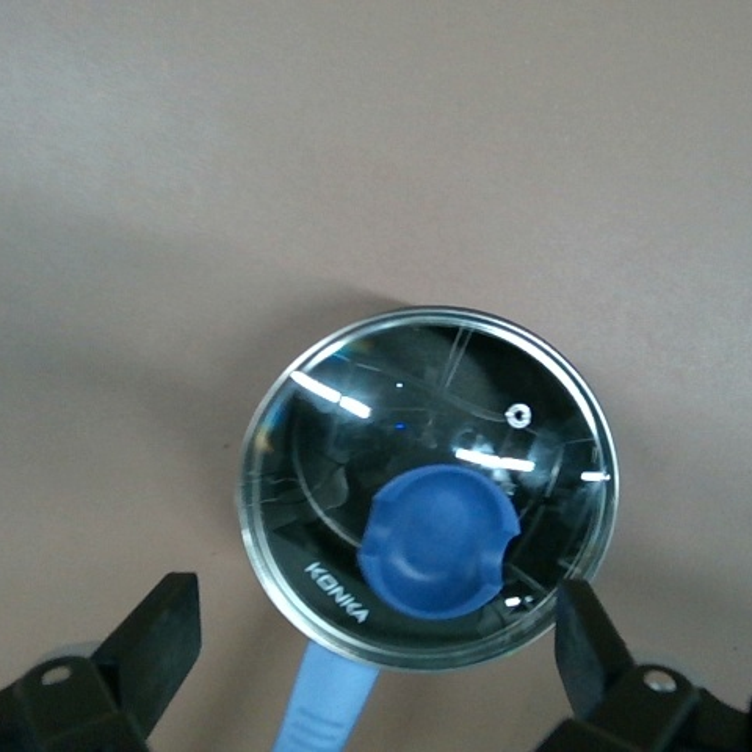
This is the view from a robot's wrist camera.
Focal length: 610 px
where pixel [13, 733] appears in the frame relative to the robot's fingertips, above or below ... below
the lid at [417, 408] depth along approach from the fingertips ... 6.2 in
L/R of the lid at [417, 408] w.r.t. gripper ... right
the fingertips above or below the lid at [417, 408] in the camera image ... below
